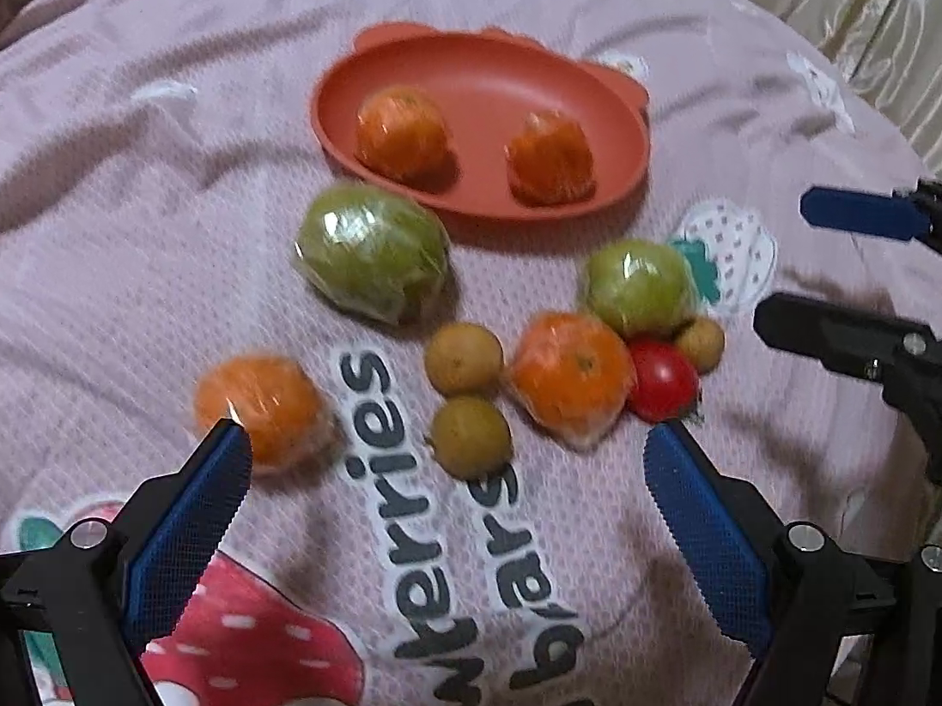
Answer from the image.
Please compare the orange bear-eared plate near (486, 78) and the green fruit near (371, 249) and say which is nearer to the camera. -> green fruit
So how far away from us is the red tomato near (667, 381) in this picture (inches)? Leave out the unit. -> 6.9
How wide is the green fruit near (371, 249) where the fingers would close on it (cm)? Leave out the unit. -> 5.2
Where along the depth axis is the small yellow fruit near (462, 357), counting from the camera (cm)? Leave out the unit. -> 16.9
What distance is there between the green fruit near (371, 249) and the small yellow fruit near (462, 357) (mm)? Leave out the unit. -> 45
